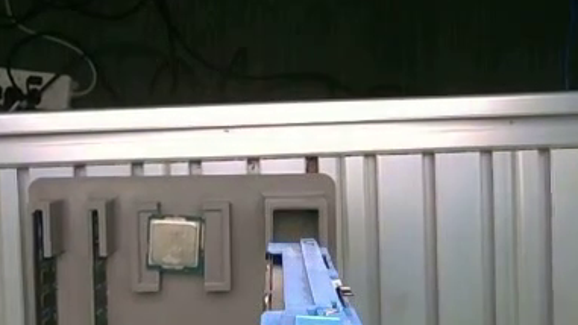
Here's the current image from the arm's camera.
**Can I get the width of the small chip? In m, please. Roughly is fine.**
0.03 meters

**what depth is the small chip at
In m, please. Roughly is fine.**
0.39 meters

